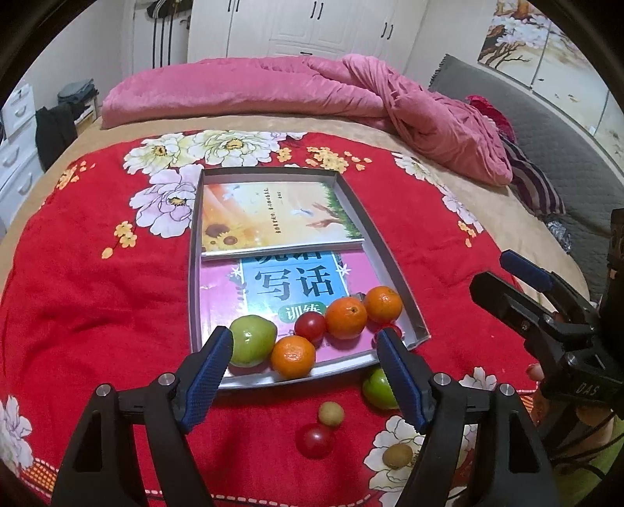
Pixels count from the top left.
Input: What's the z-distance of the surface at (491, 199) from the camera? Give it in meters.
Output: 0.596 m.
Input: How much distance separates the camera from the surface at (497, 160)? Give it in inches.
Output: 24.9 in.
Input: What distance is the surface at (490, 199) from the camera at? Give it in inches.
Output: 23.3 in.
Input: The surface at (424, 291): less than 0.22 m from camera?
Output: No.
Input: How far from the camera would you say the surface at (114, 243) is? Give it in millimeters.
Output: 229 mm.
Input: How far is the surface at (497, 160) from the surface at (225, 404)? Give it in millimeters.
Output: 1056 mm.
